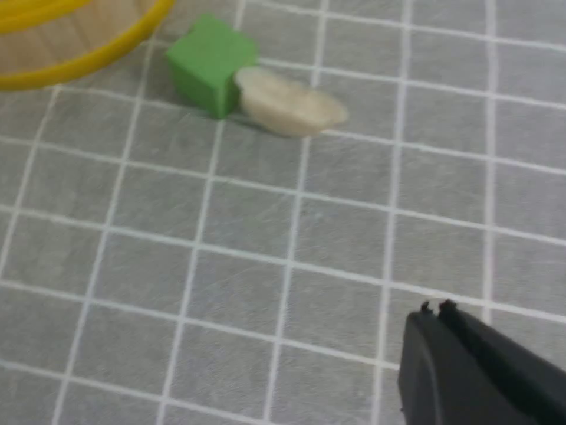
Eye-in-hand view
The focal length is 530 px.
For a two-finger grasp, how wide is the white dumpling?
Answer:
3.0 centimetres.
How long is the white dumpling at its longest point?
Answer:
5.2 centimetres.
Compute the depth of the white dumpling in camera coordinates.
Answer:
27.7 centimetres.
